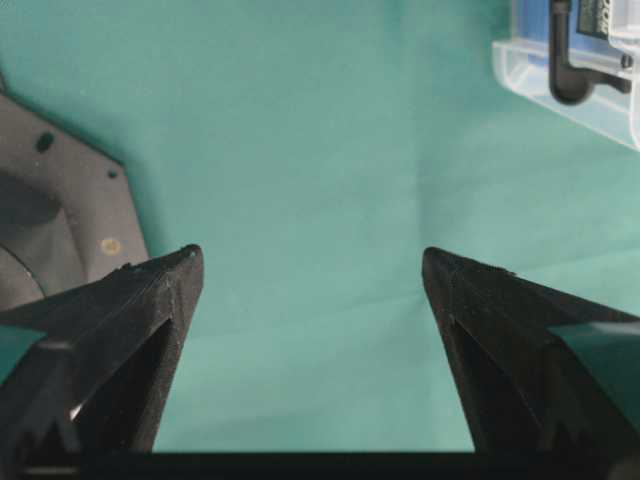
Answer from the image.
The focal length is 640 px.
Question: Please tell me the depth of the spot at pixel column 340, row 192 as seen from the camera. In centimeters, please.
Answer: 42.1 cm

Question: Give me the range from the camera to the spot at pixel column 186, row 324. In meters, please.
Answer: 0.154 m

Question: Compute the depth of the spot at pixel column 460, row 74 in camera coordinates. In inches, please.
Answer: 15.9 in

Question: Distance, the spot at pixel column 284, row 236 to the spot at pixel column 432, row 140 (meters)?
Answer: 0.116 m

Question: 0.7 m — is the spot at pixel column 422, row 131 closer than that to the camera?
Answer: yes

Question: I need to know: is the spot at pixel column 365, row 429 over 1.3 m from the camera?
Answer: no

